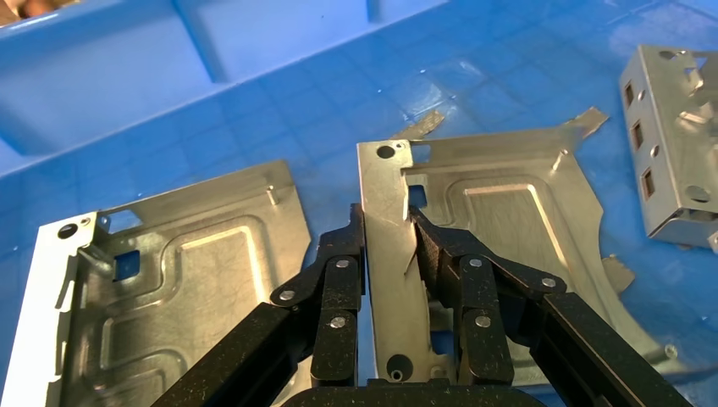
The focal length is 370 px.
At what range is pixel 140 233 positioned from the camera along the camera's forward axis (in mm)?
219

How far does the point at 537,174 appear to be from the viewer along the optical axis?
21.6cm

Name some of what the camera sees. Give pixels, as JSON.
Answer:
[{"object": "plate", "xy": [509, 211]}]
